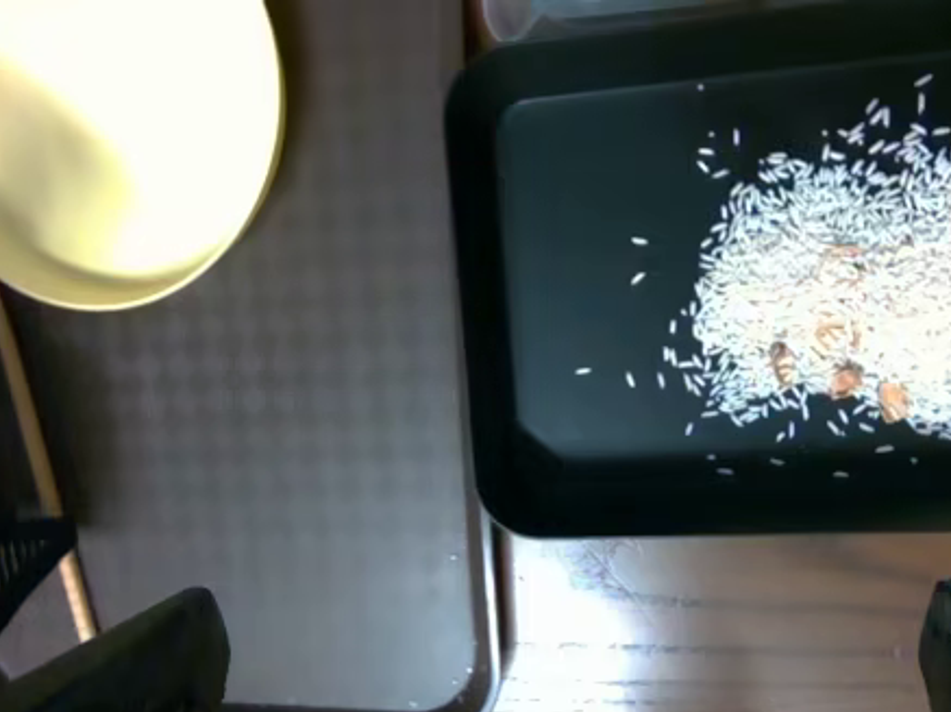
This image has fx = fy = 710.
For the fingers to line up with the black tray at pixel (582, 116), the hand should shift 0.8 centimetres to the right.
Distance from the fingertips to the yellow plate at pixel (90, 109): 34.7 centimetres.
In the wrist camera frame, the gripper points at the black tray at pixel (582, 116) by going up.
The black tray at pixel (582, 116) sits 29.0 centimetres from the camera.
